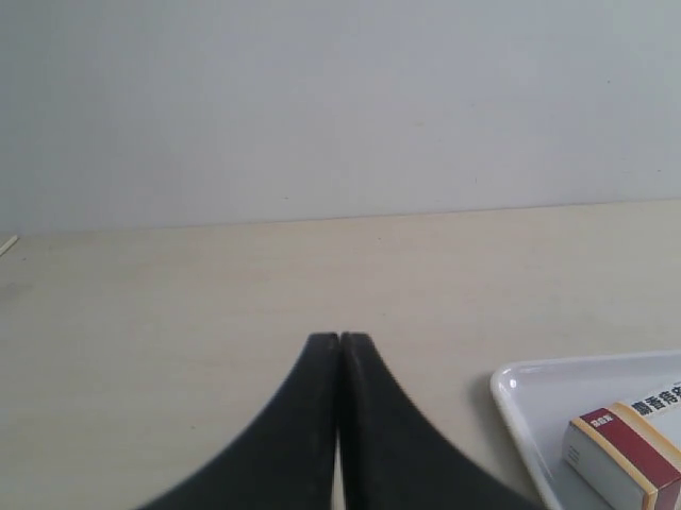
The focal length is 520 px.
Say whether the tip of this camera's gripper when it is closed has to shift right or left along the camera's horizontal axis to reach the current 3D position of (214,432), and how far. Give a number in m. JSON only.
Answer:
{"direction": "left", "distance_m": 0.090}

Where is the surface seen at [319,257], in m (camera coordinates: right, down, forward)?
(-0.022, 0.030, 0.605)

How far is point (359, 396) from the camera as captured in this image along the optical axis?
3.44 inches

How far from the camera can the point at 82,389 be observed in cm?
42.7

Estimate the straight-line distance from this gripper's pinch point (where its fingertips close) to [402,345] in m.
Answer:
0.346

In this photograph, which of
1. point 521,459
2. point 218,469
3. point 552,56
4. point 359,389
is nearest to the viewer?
point 218,469

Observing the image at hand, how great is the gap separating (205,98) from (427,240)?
310 millimetres

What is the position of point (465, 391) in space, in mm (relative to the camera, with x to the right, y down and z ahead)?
(97, 122, 401)

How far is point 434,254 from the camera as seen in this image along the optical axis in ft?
1.963

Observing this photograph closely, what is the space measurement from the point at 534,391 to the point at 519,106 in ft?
1.208

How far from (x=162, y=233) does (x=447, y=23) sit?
1.425 feet

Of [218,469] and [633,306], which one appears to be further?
[633,306]

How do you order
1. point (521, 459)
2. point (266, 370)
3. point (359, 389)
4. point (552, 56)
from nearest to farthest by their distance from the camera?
1. point (359, 389)
2. point (521, 459)
3. point (266, 370)
4. point (552, 56)

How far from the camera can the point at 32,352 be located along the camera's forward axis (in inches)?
18.68

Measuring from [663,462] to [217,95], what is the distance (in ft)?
1.752

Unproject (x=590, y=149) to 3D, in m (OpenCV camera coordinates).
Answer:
(0.318, -0.104, 0.669)

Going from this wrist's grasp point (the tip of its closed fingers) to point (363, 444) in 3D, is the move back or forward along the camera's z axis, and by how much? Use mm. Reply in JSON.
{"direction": "back", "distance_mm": 46}

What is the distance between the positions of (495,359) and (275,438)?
392 mm

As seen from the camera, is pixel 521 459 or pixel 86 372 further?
pixel 86 372

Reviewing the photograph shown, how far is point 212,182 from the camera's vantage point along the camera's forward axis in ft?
2.176

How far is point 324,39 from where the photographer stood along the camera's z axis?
1.918 ft

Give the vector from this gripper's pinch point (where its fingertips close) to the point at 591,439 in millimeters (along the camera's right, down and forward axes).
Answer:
(141, 85, 179)

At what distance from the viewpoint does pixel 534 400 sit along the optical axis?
1.280 feet

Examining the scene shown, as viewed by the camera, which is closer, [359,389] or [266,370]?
[359,389]

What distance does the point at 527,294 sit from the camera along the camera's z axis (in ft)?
1.694

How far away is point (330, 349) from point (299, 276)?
465 millimetres

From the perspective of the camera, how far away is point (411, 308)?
50.3cm
